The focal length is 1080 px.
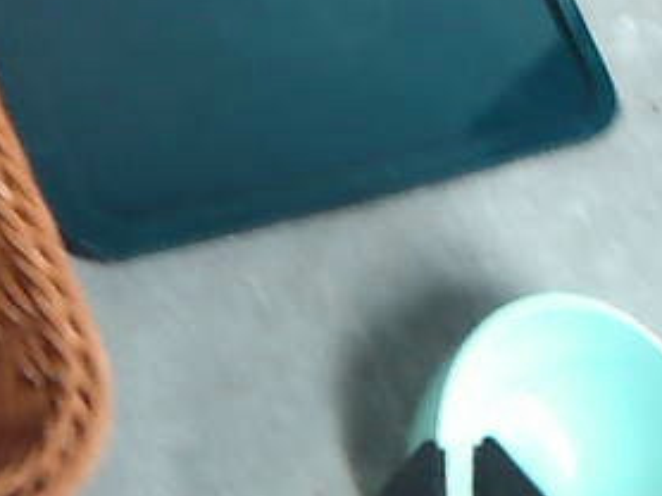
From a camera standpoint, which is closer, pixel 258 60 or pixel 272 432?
pixel 272 432

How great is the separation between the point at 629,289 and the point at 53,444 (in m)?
0.27

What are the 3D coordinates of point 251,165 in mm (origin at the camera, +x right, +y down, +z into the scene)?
(-28, -29, 385)

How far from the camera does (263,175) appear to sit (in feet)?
1.27

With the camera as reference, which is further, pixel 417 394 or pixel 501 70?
pixel 501 70

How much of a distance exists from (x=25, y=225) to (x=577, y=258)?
24.5cm

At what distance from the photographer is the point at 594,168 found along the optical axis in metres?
0.47

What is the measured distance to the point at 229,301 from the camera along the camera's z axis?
366 mm

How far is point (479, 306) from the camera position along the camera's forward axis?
0.41 meters

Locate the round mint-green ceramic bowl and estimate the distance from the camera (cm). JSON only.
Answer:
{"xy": [598, 461], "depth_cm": 39.3}

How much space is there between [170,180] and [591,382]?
165 millimetres

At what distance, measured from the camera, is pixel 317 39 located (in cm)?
42.0

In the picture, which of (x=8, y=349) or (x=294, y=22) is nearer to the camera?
(x=8, y=349)

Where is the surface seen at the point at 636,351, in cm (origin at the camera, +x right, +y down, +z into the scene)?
(10.8, 3.7, 37.5)

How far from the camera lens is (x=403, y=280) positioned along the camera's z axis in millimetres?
401

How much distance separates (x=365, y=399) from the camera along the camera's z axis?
14.79 inches

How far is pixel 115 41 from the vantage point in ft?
1.24

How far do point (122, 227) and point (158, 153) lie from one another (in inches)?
1.20
